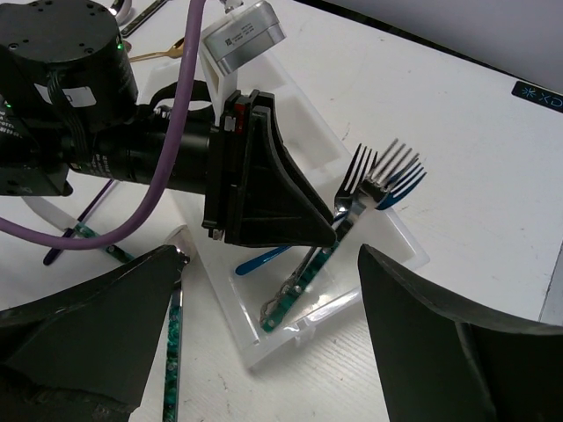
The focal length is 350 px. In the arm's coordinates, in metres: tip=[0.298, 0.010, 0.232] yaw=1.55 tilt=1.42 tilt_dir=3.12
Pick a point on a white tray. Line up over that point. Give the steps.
White tray: pixel (250, 341)
Spot straight below the gripper: (279, 329)
Offset right in the image ≈ -0.026 m
Offset up in the image ≈ -0.004 m
Image right, in the arm's axes = (cos(yaw), sin(yaw)) = (cos(1.55), sin(1.55)) = (0.021, 1.000)
Image up, in the arm's axes = (-sin(yaw), cos(yaw)) = (-1.000, 0.021)
Move = offset right × image right + offset up × image up = -0.026 × (0.021, 1.000) + (-0.004) × (-1.000, 0.021) = (0.003, -0.026) m
New position = tip + move = (0.298, 0.010) + (0.003, -0.026) = (0.301, -0.016) m
Distance to move = √(0.003² + (-0.026)²) = 0.026 m
Lined up to begin with (within 0.02 m)? 0.026 ≥ 0.02, so no
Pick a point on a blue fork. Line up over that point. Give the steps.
Blue fork: pixel (265, 257)
Spot straight below the gripper: (279, 329)
Offset right in the image ≈ -0.017 m
Offset up in the image ≈ 0.088 m
Image right, in the arm's axes = (cos(yaw), sin(yaw)) = (cos(1.55), sin(1.55)) = (0.021, 1.000)
Image up, in the arm's axes = (-sin(yaw), cos(yaw)) = (-1.000, 0.021)
Move = offset right × image right + offset up × image up = -0.017 × (0.021, 1.000) + 0.088 × (-1.000, 0.021) = (-0.088, -0.015) m
New position = tip + move = (0.298, 0.010) + (-0.088, -0.015) = (0.210, -0.005) m
Distance to move = √((-0.088)² + (-0.015)²) = 0.089 m
Lined up to begin with (within 0.02 m)? 0.089 ≥ 0.02, so no
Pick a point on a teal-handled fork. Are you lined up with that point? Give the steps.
Teal-handled fork: pixel (303, 285)
Spot straight below the gripper: (279, 329)
Offset right in the image ≈ 0.022 m
Offset up in the image ≈ 0.045 m
Image right, in the arm's axes = (cos(yaw), sin(yaw)) = (cos(1.55), sin(1.55)) = (0.021, 1.000)
Image up, in the arm's axes = (-sin(yaw), cos(yaw)) = (-1.000, 0.021)
Move = offset right × image right + offset up × image up = 0.022 × (0.021, 1.000) + 0.045 × (-1.000, 0.021) = (-0.045, 0.023) m
New position = tip + move = (0.298, 0.010) + (-0.045, 0.023) = (0.253, 0.033) m
Distance to move = √((-0.045)² + 0.023²) = 0.051 m
Lined up (within 0.02 m)? 0.051 ≥ 0.02, so no
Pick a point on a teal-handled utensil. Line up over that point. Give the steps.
Teal-handled utensil: pixel (173, 352)
Spot straight below the gripper: (279, 329)
Offset right in the image ≈ -0.104 m
Offset up in the image ≈ -0.008 m
Image right, in the arm's axes = (cos(yaw), sin(yaw)) = (cos(1.55), sin(1.55)) = (0.021, 1.000)
Image up, in the arm's axes = (-sin(yaw), cos(yaw)) = (-1.000, 0.021)
Move = offset right × image right + offset up × image up = -0.104 × (0.021, 1.000) + (-0.008) × (-1.000, 0.021) = (0.006, -0.104) m
New position = tip + move = (0.298, 0.010) + (0.006, -0.104) = (0.304, -0.094) m
Distance to move = √(0.006² + (-0.104)²) = 0.104 m
Lined up to begin with (within 0.02 m)? 0.104 ≥ 0.02, so no
